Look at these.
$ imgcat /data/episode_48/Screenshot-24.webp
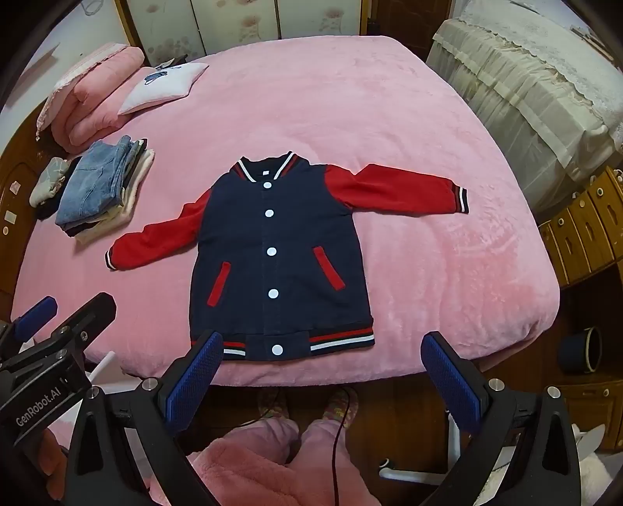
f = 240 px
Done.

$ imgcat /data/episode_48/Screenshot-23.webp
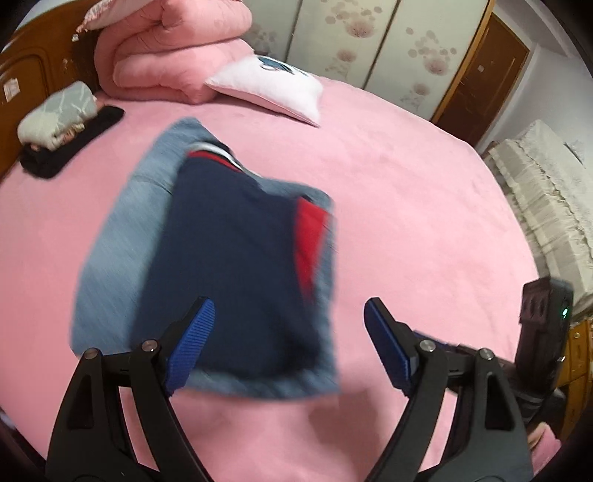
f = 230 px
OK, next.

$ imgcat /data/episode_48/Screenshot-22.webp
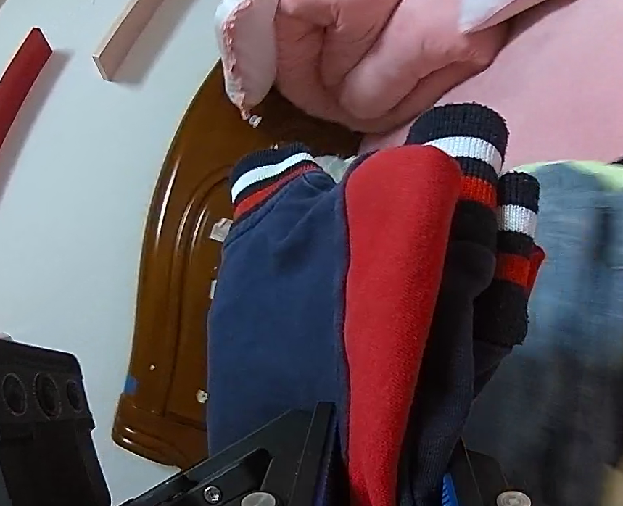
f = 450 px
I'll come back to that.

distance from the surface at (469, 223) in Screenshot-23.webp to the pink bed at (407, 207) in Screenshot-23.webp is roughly 35.1 cm
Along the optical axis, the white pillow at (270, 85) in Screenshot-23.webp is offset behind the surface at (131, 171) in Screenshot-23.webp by 27.5 cm.
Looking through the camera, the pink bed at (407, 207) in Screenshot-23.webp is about 63.8 cm away.
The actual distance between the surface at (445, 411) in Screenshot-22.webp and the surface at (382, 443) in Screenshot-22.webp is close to 1.5 cm.
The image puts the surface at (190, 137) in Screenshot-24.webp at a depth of 61.0 cm.
